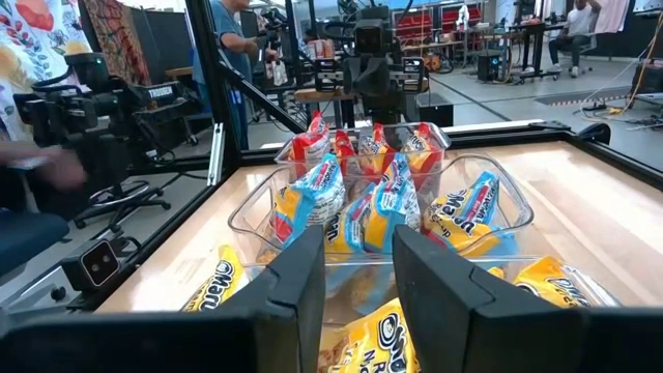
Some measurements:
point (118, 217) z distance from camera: 2.73 meters.
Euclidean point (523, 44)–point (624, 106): 1.82 meters.
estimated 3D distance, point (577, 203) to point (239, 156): 0.66 meters.
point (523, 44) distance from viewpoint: 4.80 meters.
